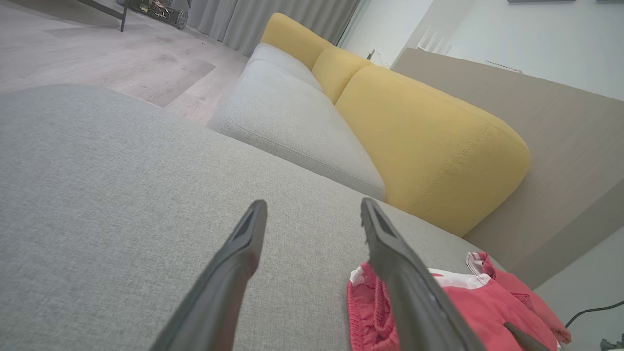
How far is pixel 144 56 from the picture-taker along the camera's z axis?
1.48m

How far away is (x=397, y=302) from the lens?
0.07 metres

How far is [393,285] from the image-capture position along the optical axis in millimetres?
75

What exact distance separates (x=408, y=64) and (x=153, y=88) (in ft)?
5.16

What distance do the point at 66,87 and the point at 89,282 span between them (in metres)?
0.34

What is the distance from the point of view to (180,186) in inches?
10.27

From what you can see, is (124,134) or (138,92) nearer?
(124,134)

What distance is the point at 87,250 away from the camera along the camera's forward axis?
169 millimetres

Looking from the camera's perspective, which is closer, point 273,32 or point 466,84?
point 466,84

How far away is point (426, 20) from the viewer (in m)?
1.63

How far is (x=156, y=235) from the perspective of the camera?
8.02 inches

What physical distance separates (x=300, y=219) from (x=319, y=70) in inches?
90.55

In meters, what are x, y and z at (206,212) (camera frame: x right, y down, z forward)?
(-0.110, 0.028, 0.249)

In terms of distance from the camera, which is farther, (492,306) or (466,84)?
(466,84)

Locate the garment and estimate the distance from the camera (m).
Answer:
(467, 302), 0.336 m

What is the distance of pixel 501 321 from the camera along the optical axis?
12.89 inches

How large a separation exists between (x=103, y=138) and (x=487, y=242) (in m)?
1.01

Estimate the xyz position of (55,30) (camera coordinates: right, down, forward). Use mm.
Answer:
(-1382, -839, 1173)
